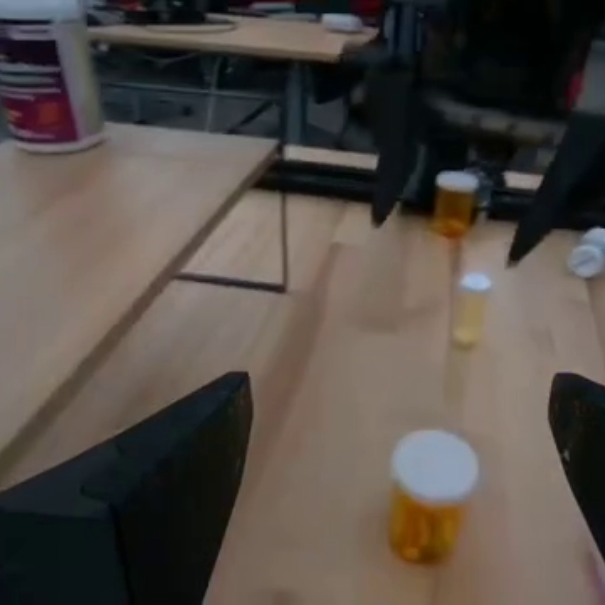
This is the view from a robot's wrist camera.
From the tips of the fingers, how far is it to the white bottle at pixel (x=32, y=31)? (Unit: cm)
37.8 centimeters

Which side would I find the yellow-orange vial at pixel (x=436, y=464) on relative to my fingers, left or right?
right

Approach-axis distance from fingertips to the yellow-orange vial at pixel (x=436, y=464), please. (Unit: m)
0.143 meters

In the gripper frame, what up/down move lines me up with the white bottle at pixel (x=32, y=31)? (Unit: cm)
10.5 centimeters up

